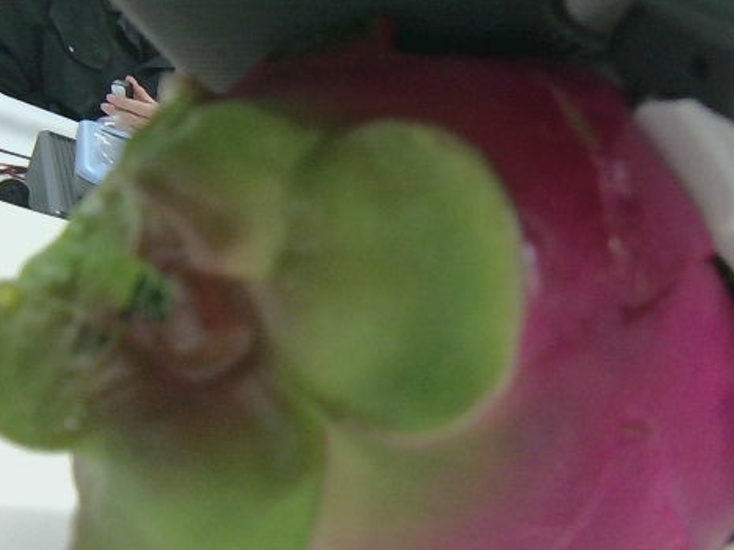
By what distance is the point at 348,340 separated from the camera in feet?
0.264

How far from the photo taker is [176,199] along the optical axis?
0.083 m

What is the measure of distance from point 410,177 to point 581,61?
0.080ft

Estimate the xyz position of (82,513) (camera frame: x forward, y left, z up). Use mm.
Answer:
(92, 36, -30)

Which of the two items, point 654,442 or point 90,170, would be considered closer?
point 654,442

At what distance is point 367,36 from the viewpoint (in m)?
0.082

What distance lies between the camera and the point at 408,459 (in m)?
0.084

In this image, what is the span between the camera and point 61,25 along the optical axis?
1.220 metres

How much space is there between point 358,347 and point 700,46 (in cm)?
4.7

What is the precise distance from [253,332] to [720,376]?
63mm

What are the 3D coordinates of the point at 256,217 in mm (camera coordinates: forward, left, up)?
(81, 12, 6)

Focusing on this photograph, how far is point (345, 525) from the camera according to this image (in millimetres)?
86

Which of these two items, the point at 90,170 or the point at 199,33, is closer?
the point at 199,33

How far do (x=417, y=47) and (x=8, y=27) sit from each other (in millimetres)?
1353

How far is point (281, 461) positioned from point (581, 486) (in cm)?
3.7

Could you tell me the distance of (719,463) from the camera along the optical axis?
102 mm

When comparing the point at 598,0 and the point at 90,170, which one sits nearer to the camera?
the point at 598,0

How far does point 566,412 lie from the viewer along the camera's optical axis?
0.282 feet

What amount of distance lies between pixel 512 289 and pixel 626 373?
0.023 meters

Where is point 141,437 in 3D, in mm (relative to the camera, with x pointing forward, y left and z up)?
(84, 26, -19)

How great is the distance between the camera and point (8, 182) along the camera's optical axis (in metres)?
0.689
